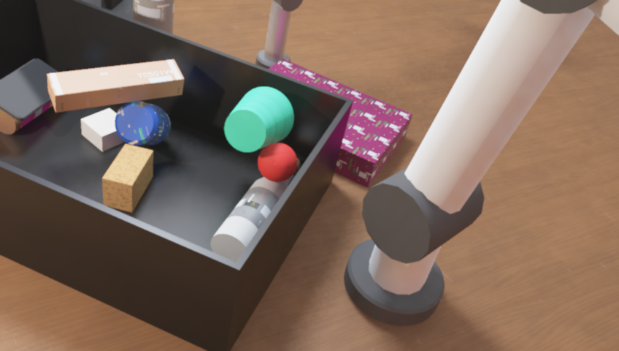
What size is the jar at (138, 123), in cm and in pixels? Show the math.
Actual size ≈ 9.0 cm
Opposite edges: (114, 123), (169, 123)
Apparent size = 169 - 114 = 55 px
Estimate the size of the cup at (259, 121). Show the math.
Actual size ≈ 8.3 cm
Opposite edges: (240, 102), (278, 141)
Apparent size = √((278 - 240)² + (141 - 102)²) = 54 px
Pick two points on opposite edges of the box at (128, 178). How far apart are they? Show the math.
Actual size ≈ 6.4 cm
Opposite edges: (109, 167), (145, 188)
Apparent size = √((145 - 109)² + (188 - 167)²) = 42 px
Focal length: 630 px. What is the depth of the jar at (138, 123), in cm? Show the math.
Depth = focal length · actual size / apparent size = 630 · 9.0 / 55 = 103.1 cm
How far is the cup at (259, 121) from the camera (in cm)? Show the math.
Depth = focal length · actual size / apparent size = 630 · 8.3 / 54 = 96.8 cm
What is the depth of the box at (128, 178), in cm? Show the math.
Depth = focal length · actual size / apparent size = 630 · 6.4 / 42 = 96.0 cm
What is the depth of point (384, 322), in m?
0.881
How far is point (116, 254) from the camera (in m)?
0.758
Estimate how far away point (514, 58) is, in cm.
62.0
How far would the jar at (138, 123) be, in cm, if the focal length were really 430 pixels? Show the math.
Depth = focal length · actual size / apparent size = 430 · 9.0 / 55 = 70.4 cm
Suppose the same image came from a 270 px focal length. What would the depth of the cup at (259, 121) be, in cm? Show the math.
Depth = focal length · actual size / apparent size = 270 · 8.3 / 54 = 41.5 cm
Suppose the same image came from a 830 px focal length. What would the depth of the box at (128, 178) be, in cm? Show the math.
Depth = focal length · actual size / apparent size = 830 · 6.4 / 42 = 126.5 cm
